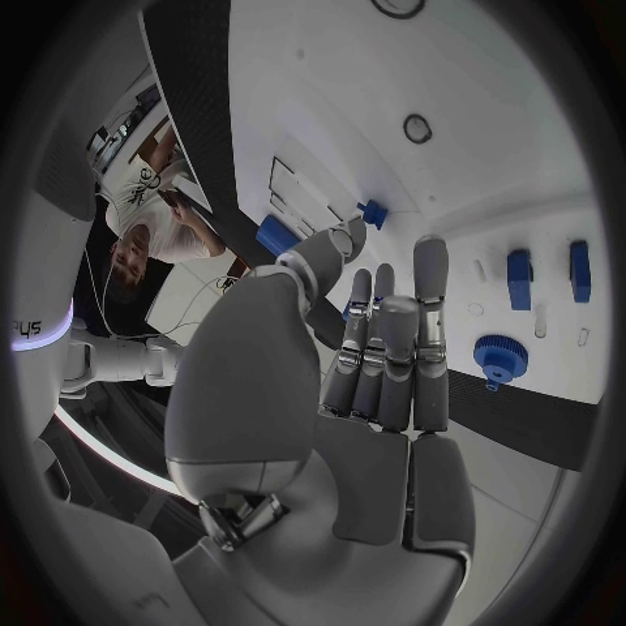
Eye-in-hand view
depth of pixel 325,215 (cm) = 13
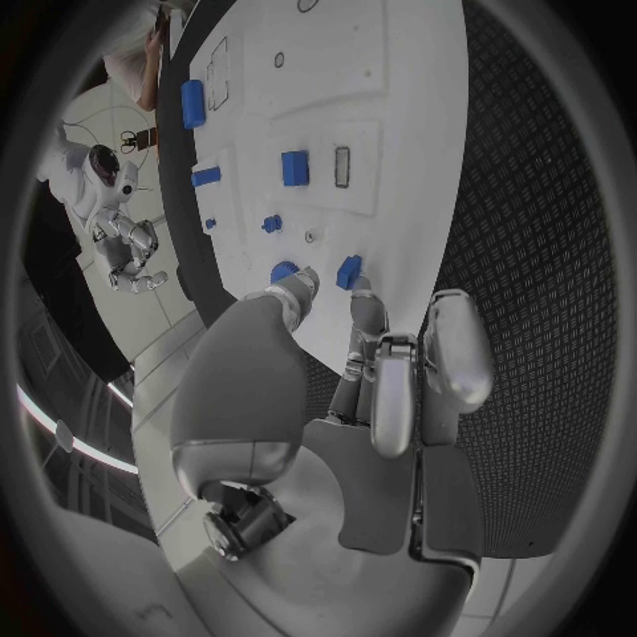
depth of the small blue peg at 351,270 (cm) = 13
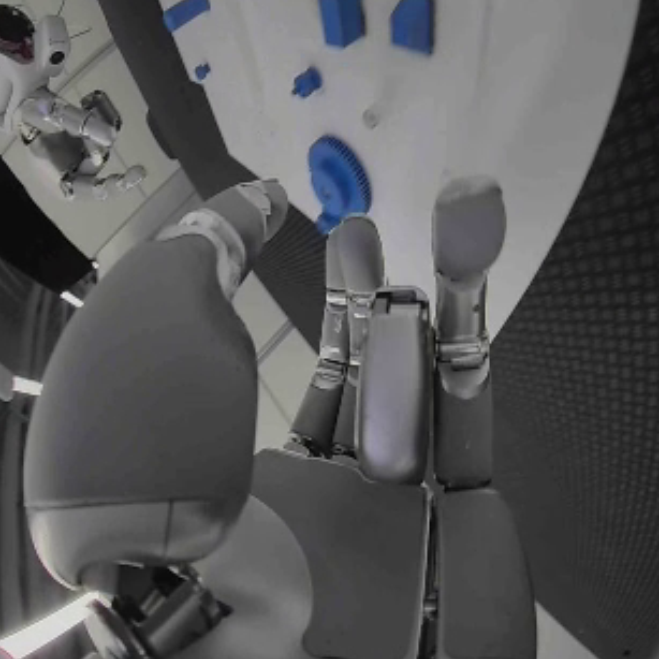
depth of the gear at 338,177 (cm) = 20
